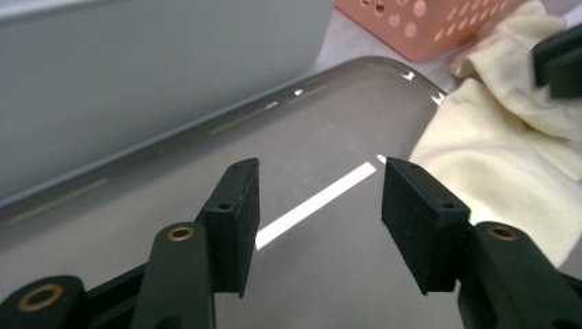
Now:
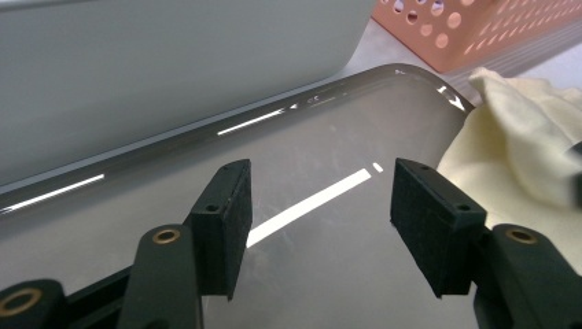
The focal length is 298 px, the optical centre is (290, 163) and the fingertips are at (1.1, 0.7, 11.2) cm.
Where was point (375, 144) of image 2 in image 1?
[355, 139]
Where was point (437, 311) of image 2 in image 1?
[425, 309]
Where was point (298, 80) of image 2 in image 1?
[278, 76]
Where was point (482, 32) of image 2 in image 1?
[450, 17]
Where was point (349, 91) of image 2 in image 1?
[325, 85]
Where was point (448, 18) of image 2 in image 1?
[413, 7]
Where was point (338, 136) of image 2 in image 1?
[319, 131]
